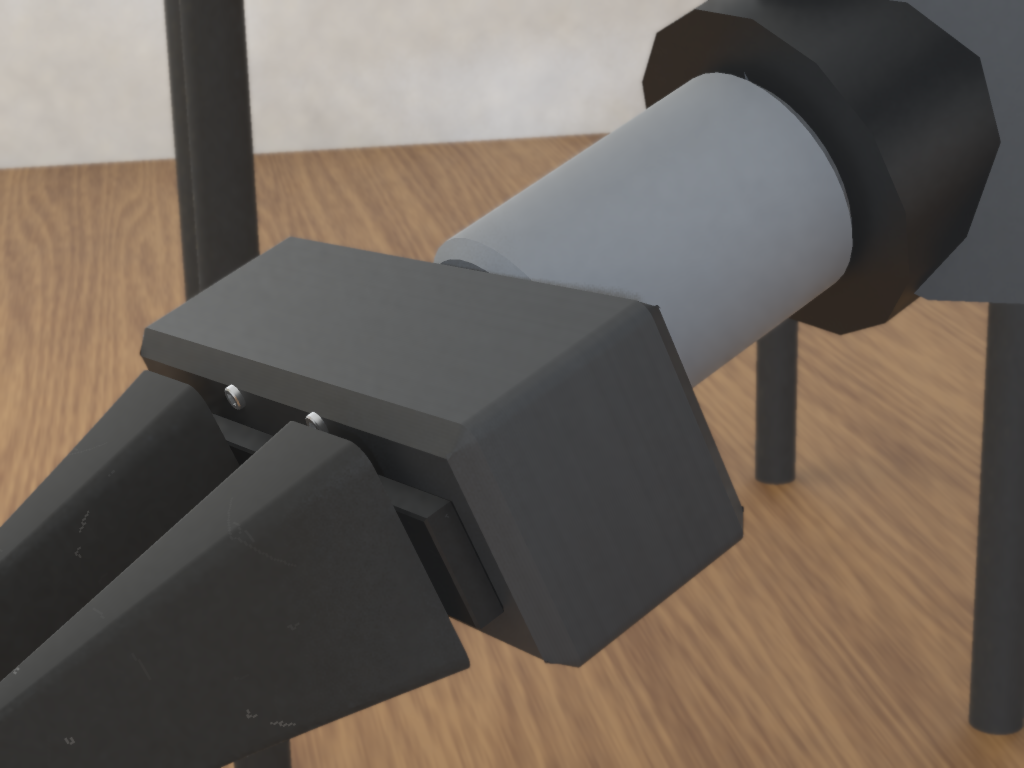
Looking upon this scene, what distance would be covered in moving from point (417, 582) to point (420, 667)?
16 millimetres

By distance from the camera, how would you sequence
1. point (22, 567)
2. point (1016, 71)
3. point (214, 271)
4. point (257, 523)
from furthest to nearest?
1. point (214, 271)
2. point (1016, 71)
3. point (22, 567)
4. point (257, 523)

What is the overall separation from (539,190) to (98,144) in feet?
7.266

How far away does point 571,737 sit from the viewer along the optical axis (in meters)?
1.078

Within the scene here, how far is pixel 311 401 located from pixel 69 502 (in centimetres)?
5.2

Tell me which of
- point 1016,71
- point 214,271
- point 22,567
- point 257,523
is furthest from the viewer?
point 214,271

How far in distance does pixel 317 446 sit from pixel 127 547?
0.062 meters

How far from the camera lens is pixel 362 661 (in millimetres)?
350

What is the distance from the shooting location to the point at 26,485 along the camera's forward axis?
4.789 feet

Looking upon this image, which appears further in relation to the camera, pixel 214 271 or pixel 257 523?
pixel 214 271

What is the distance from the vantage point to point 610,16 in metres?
2.616

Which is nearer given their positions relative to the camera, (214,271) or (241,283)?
(241,283)

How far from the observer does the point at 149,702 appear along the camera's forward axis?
0.340m

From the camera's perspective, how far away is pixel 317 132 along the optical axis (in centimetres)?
259.1

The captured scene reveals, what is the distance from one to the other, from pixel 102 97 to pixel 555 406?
2280 mm

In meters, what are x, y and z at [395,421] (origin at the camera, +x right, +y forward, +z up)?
(-0.019, 0.345, -0.006)

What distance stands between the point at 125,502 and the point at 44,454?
116.6cm

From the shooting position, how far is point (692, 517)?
1.158ft

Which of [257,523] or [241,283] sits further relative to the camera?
[241,283]

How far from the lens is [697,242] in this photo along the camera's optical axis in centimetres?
39.8

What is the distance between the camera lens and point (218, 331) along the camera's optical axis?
1.358 ft

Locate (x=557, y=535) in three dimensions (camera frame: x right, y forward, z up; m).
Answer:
(0.007, 0.338, -0.025)

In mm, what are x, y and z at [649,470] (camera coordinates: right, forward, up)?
(23, 346, -14)
